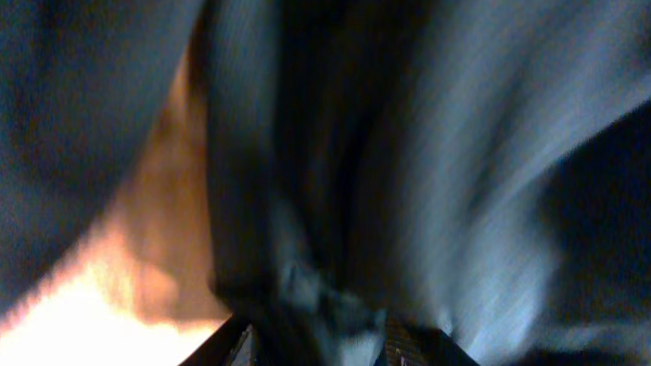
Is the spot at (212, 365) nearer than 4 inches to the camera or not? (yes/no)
yes
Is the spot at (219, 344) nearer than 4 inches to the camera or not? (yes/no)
yes
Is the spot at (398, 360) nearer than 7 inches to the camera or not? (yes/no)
yes
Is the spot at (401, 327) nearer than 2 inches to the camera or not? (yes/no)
no
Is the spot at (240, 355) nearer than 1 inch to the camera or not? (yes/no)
no
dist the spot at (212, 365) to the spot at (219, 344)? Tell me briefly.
The spot at (212, 365) and the spot at (219, 344) are 0.7 centimetres apart.
